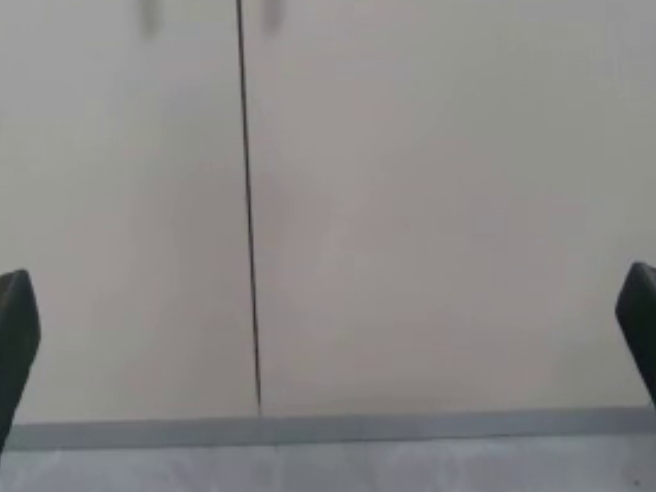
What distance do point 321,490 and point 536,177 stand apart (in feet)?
1.451

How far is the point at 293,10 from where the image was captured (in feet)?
1.831

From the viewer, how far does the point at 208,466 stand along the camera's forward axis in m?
0.904

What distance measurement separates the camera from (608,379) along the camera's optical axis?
839mm

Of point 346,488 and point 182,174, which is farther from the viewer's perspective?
point 346,488

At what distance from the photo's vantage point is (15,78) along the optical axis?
563 millimetres

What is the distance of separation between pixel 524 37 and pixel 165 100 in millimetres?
264

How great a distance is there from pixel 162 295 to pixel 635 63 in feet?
1.405

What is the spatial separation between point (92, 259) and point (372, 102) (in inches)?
10.72

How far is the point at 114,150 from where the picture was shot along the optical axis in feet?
1.999

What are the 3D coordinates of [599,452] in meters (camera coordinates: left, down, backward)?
(-0.324, 0.248, -0.935)

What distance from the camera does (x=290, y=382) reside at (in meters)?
0.799

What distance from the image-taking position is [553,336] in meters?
0.790

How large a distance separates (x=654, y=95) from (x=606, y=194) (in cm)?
9.1

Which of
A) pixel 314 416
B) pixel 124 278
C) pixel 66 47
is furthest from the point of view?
pixel 314 416

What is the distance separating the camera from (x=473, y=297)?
29.39 inches

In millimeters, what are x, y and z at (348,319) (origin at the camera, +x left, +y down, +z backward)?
(-19, 71, -751)

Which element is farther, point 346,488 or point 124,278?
point 346,488

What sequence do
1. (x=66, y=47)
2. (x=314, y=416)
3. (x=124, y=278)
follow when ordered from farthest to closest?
1. (x=314, y=416)
2. (x=124, y=278)
3. (x=66, y=47)

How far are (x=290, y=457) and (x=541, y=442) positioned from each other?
305 mm

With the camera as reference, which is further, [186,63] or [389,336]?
[389,336]

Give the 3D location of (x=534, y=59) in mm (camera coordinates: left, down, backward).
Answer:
(-150, -135, -599)

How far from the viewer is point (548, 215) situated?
692mm
